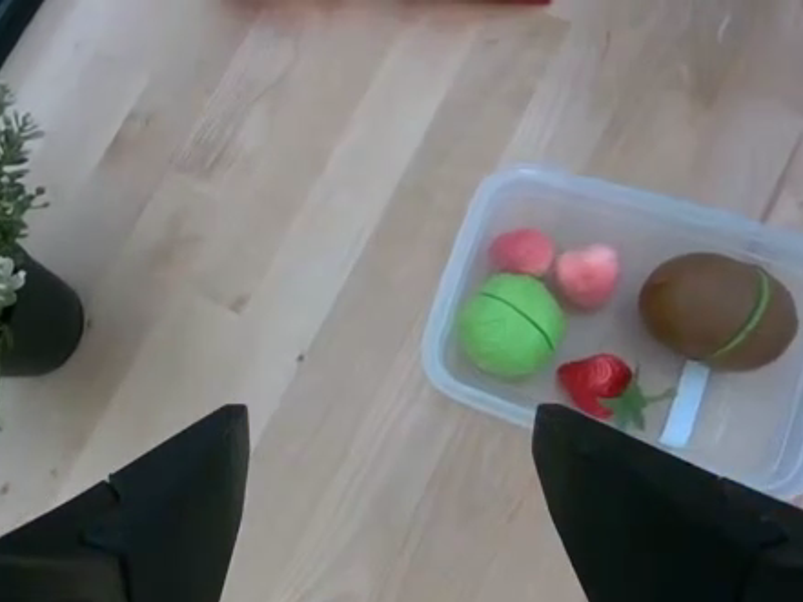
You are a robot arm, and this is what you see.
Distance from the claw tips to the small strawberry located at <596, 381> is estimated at 21cm.
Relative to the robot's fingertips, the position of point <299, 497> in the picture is lower.
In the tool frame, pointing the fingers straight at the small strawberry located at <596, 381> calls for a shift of 11cm right and 6cm down.
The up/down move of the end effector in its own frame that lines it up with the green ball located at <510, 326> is 4cm down.
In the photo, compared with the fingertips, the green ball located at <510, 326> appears higher.
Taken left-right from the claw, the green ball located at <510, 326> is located 7cm right.
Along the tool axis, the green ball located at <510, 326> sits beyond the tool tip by 17cm.
